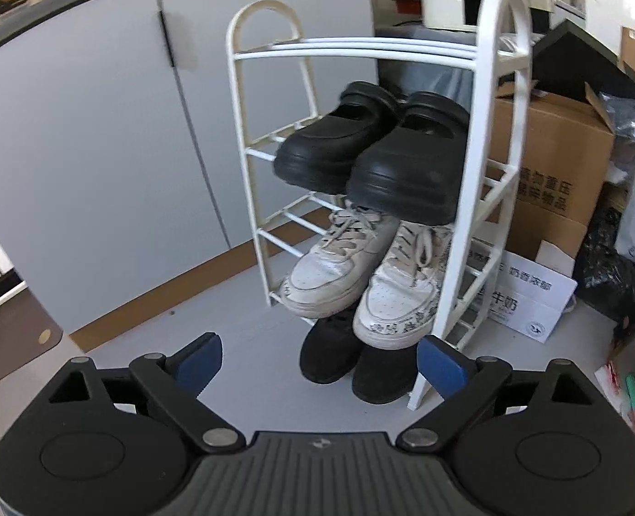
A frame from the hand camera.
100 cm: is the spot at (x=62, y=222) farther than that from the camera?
No

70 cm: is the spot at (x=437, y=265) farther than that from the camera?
No

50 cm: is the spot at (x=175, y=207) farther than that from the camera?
Yes

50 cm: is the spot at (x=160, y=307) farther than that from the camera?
Yes

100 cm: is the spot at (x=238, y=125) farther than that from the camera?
No

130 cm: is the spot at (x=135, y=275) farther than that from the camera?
No

